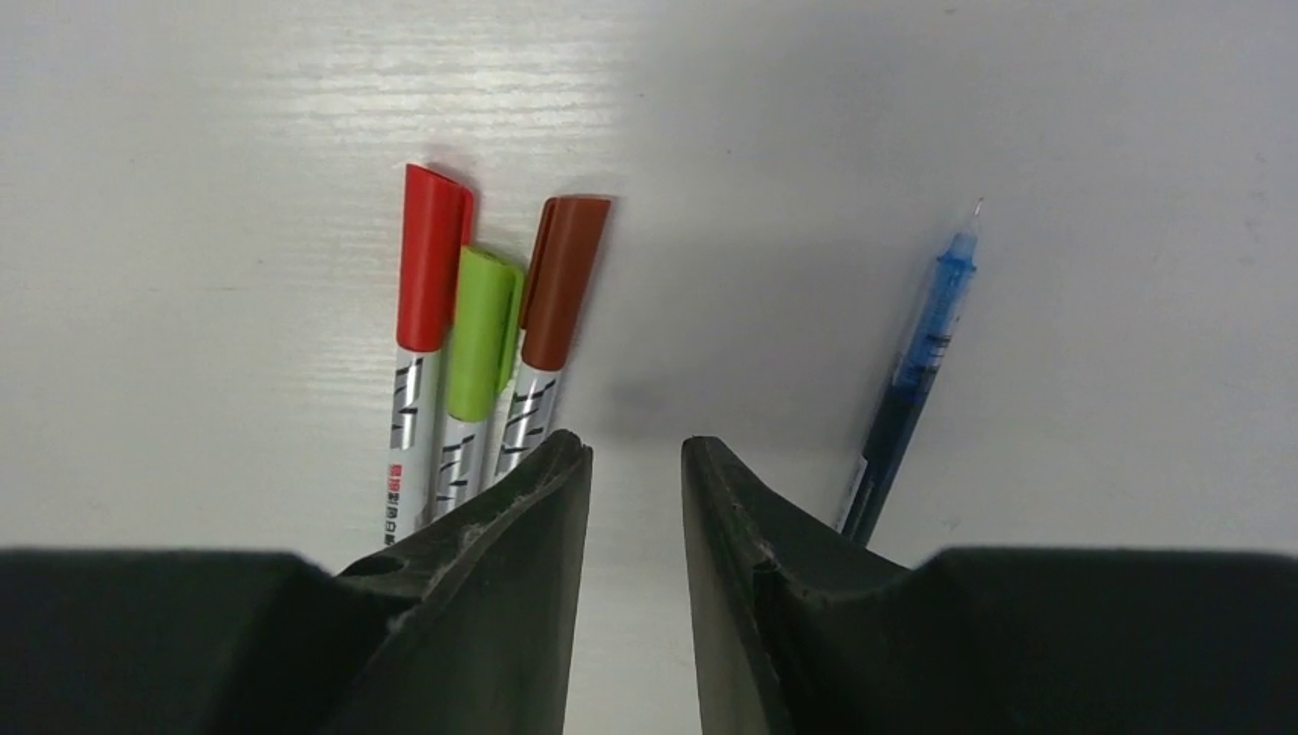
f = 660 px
Prompt: Please tell me how long the brown cap @ (574, 215) is. Tell me briefly.
Response: Around 1.6 inches long.

Prompt: Find the depth of the red cap @ (440, 198). Tell me briefly.
Response: Looks like 5.6 inches.

Prompt: If you measured the red cap @ (440, 198) with a tape, what would you get along its longest side? Tell me briefly.
Response: It comes to about 1.6 inches.

Prompt: Is the breadth of the red cap @ (440, 198) smaller than 0.9 inches?
Response: yes

Prompt: Say how far the brown cap @ (574, 215) is from the blue pen @ (894, 421). Tell me briefly.
Response: 3.6 inches

